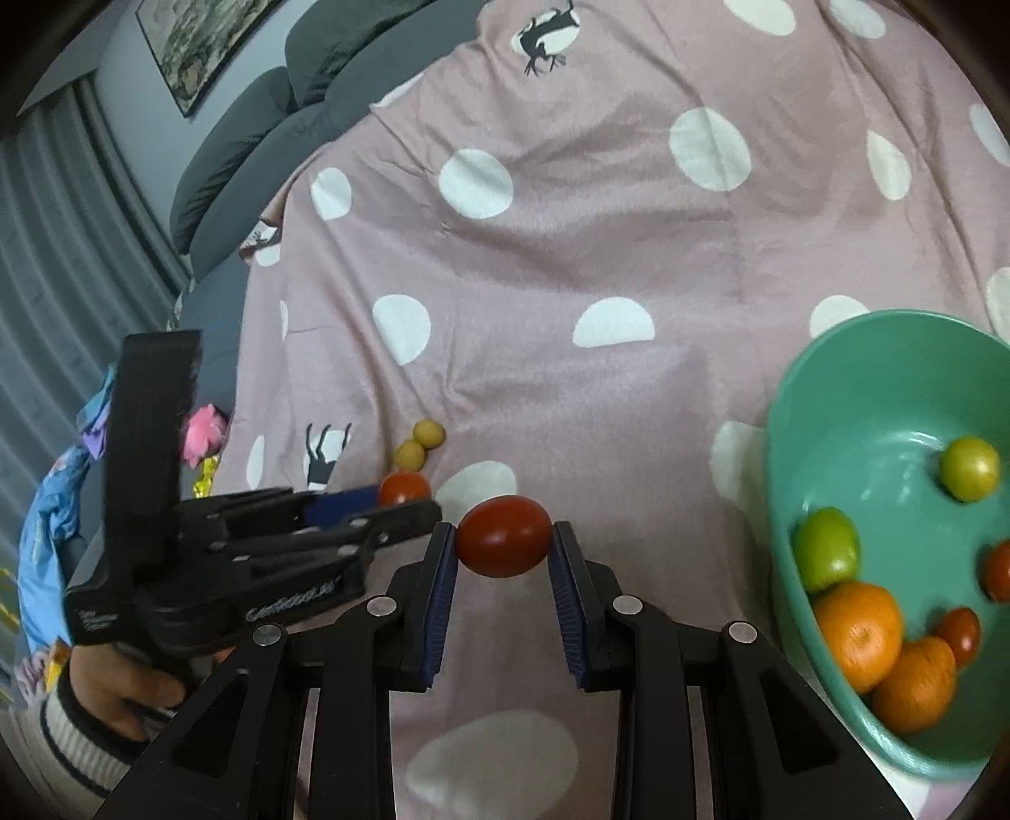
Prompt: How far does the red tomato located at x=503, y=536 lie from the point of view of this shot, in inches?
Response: 4.4 in

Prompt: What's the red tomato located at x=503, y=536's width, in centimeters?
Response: 2.9 cm

